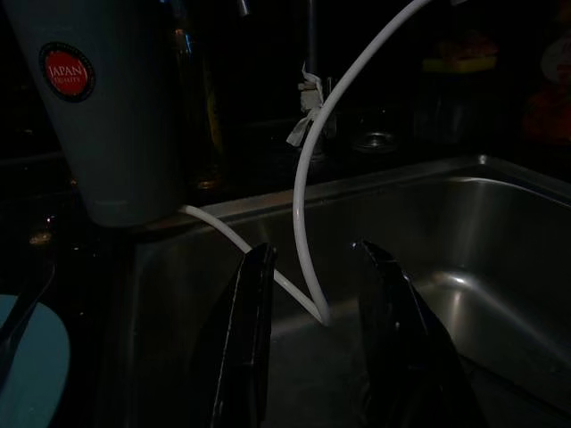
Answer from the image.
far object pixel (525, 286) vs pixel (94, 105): pixel (525, 286)
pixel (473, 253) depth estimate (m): 0.53
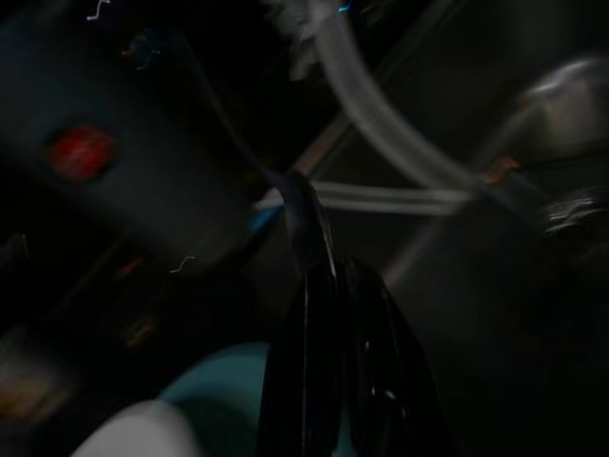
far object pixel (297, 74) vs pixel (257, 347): pixel (297, 74)
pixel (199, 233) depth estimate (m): 0.35
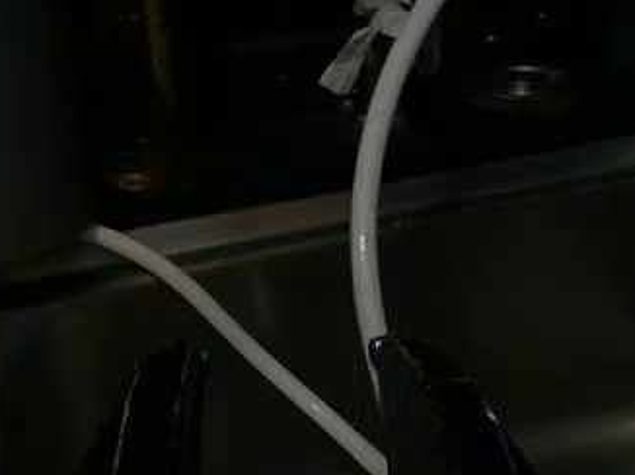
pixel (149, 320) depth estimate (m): 0.39
